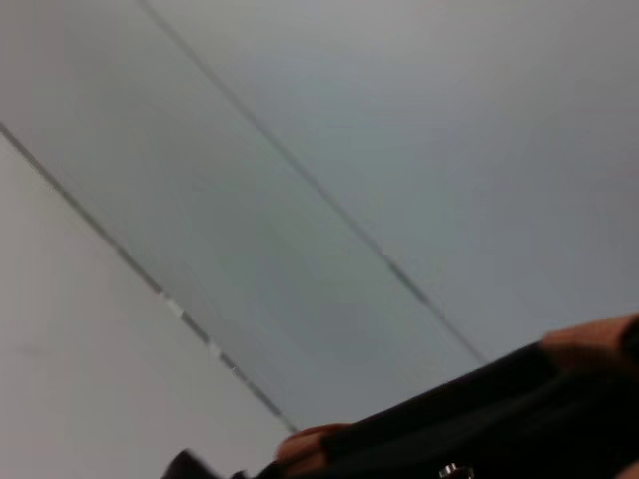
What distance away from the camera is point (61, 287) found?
793mm

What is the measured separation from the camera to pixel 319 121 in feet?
1.636

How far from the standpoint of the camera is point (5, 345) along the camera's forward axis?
744 millimetres

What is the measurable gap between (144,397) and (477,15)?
0.631m

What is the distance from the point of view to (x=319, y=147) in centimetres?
51.6

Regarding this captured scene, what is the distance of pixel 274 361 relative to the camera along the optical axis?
0.771 metres

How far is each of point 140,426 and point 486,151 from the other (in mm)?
578

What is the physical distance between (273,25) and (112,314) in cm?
49.4

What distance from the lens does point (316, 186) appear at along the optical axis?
544mm

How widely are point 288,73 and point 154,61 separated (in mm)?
158

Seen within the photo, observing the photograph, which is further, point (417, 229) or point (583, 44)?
point (417, 229)

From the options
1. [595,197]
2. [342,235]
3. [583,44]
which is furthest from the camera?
[342,235]

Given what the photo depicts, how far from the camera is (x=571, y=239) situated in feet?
1.423

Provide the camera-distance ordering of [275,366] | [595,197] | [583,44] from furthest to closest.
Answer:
[275,366] → [595,197] → [583,44]

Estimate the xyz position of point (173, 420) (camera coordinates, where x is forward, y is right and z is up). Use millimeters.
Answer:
(798, -200, -235)

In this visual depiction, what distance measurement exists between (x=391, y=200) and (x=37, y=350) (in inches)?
20.20

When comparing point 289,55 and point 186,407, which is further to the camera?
point 186,407

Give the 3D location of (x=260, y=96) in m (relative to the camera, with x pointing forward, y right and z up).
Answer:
(0.521, -0.057, 0.125)

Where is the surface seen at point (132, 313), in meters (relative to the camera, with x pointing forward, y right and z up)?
(0.820, -0.261, -0.098)

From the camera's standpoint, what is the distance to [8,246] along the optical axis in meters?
0.783

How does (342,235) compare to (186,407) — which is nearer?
(342,235)

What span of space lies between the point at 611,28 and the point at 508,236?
16.7cm

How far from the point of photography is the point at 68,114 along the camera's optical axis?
708 mm
